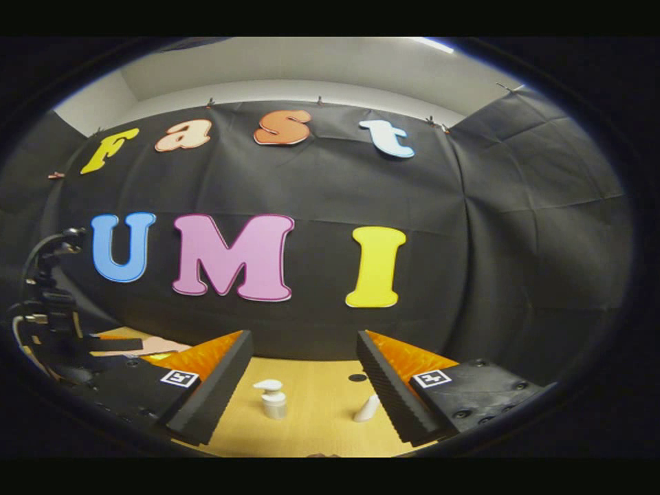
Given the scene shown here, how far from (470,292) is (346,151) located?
0.705 meters

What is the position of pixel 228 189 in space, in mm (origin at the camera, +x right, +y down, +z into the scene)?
(-296, -206, 548)

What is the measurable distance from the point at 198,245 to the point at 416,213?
2.250ft

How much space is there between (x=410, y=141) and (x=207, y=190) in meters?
0.752

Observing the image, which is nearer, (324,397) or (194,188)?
(324,397)

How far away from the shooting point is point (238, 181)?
0.553 meters

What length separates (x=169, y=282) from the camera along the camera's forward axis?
51.3cm

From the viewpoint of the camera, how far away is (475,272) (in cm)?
60.3

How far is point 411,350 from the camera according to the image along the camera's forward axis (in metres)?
0.102

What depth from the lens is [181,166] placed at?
1.727 ft

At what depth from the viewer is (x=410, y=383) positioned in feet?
0.218

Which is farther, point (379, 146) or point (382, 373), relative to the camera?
point (379, 146)

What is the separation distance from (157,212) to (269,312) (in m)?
0.548

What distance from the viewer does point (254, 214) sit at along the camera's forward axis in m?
0.557

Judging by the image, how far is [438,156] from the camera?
2.178 feet

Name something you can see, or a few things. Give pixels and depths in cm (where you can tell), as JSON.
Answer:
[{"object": "white pump bottle", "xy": [273, 399], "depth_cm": 27.7}, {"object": "suitcase", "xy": [166, 346]}, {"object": "table", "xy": [310, 426]}, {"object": "small white tube", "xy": [366, 408]}]

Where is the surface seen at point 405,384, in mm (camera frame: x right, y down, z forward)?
(37, 67, 67)

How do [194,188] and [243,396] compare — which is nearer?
[243,396]
